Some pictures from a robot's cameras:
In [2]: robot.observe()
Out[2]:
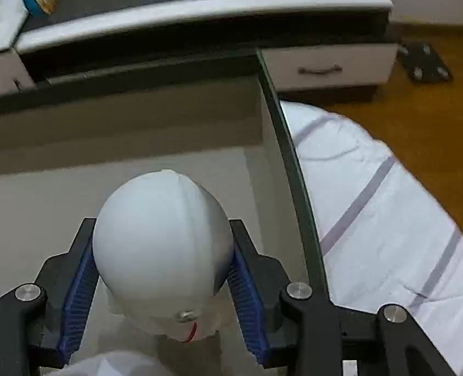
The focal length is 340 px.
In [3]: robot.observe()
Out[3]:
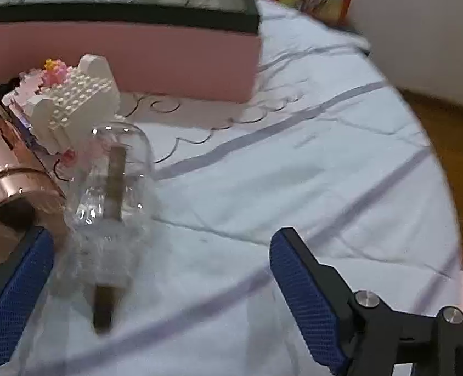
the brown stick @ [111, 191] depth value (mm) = 113
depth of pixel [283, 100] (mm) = 207
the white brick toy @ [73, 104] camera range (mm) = 117
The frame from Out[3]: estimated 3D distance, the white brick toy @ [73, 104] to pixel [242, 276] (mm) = 93
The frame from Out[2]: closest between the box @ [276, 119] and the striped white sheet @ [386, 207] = box
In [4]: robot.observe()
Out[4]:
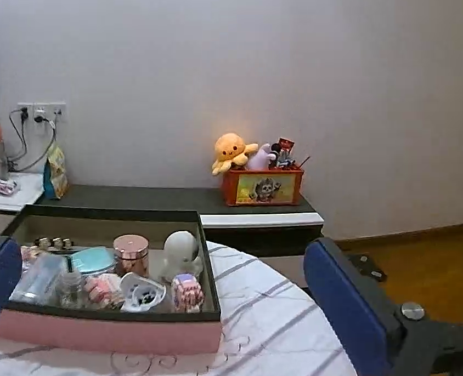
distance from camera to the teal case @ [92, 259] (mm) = 381
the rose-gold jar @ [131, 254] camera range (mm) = 387
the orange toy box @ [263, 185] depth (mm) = 1408
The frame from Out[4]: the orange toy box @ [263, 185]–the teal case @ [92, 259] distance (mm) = 1073
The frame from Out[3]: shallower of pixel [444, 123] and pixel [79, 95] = pixel [79, 95]
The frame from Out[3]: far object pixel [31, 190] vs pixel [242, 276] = pixel [242, 276]
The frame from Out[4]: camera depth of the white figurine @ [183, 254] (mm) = 395
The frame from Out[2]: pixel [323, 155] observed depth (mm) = 206
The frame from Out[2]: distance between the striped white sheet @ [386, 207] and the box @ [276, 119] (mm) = 90
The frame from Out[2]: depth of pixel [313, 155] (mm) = 207
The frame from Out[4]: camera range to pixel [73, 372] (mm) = 259
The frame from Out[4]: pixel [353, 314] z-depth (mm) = 92
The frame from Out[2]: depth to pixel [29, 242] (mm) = 177
